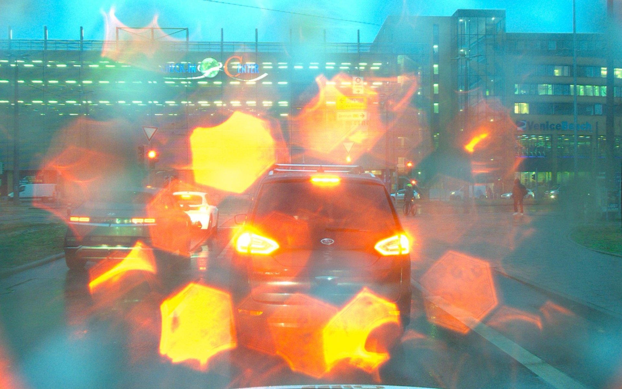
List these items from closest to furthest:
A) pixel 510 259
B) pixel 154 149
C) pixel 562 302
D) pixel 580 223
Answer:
1. pixel 562 302
2. pixel 510 259
3. pixel 580 223
4. pixel 154 149

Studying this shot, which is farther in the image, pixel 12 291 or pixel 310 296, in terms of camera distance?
pixel 12 291

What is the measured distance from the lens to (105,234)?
962cm

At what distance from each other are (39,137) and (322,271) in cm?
8662

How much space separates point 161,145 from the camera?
84.5ft

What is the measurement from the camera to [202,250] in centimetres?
1768

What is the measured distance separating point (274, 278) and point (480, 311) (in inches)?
145

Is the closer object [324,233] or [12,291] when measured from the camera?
[324,233]

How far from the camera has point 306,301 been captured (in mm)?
4631

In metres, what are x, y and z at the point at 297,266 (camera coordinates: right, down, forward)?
(-0.16, 0.63, 4.62)

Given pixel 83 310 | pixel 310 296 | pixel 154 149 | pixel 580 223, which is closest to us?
pixel 310 296

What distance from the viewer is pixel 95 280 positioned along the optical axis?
946cm

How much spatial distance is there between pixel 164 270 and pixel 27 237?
27.6 ft

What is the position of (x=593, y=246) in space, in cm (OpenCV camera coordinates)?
(648, 123, 1223)

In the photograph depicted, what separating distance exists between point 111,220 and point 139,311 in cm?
167

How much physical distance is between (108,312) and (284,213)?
20.4 feet

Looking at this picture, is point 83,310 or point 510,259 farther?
point 510,259

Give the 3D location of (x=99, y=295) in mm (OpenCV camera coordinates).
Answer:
(-3919, 1804, 9473)

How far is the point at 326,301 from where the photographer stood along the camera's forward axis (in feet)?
15.2

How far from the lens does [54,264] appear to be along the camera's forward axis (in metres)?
10.7

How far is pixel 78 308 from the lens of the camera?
31.1 feet

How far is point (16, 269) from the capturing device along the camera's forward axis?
9.70 metres

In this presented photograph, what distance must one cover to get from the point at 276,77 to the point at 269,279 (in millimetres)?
23146
